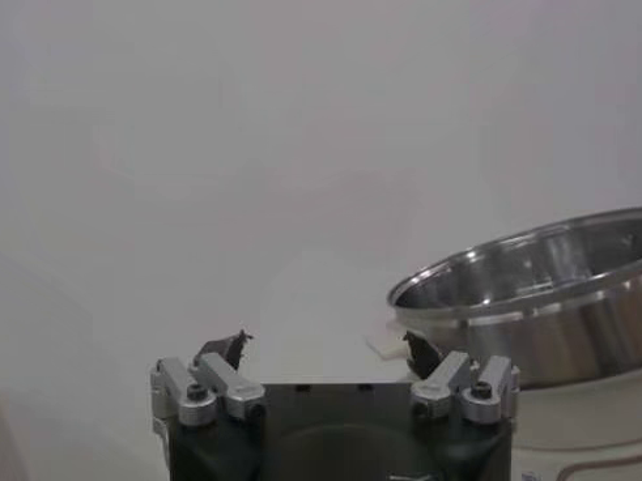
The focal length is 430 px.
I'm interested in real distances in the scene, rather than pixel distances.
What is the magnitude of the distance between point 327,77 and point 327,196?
19.4cm

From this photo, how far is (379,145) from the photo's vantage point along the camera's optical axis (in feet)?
2.406

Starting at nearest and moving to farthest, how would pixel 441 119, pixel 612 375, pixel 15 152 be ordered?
pixel 612 375
pixel 15 152
pixel 441 119

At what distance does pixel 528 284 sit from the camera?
0.553m

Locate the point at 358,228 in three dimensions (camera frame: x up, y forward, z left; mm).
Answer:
(21, 731, -63)

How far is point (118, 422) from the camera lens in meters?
0.691

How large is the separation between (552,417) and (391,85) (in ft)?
1.813

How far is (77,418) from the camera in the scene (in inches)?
26.85

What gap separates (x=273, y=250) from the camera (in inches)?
27.98

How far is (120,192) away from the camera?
0.669 meters

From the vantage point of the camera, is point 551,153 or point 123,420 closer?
point 123,420

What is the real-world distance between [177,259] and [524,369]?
52.9cm

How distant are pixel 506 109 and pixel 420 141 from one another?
0.176 m

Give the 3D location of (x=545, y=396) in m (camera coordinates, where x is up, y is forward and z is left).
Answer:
(-0.122, 0.341, -0.176)

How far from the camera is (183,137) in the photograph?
26.65 inches

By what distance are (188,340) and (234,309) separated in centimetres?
9.1

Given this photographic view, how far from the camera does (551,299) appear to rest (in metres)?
0.327

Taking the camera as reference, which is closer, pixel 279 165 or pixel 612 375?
pixel 612 375

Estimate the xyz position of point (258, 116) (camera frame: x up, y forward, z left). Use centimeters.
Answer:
(19.9, 69.2, 10.2)

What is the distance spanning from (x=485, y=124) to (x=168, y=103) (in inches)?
21.55

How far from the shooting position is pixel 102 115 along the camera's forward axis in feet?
2.160

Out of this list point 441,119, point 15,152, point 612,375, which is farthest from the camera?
point 441,119
